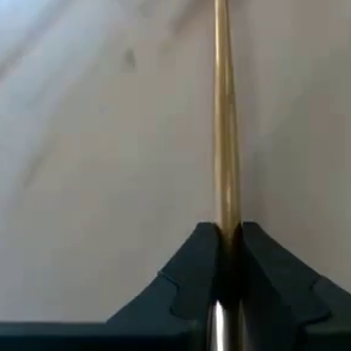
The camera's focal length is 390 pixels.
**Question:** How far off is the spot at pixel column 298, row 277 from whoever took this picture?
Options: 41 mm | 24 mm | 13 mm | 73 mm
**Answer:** 73 mm

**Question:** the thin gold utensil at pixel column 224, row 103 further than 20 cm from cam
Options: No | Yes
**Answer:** No

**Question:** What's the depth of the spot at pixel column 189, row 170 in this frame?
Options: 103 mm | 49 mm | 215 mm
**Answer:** 103 mm

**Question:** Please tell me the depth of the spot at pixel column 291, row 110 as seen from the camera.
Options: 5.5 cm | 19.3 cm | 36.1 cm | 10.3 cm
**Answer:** 10.3 cm

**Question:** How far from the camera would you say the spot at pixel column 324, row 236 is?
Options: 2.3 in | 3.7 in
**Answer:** 3.7 in

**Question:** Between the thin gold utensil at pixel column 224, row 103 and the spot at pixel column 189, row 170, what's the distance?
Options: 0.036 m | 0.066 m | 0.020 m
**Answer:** 0.020 m

